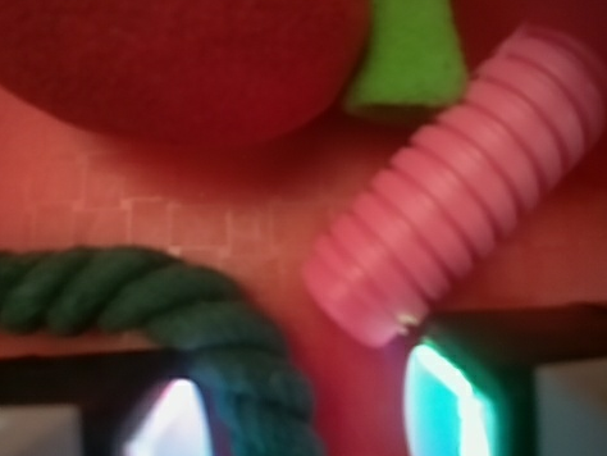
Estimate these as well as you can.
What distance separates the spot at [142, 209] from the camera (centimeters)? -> 7.7 centimeters
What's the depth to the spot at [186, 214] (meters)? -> 0.077 meters
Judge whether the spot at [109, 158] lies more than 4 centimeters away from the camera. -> yes
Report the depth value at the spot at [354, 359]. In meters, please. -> 0.072 meters
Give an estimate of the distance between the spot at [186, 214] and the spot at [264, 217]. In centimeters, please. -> 1.4 centimeters
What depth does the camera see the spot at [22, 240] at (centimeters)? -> 7.7 centimeters
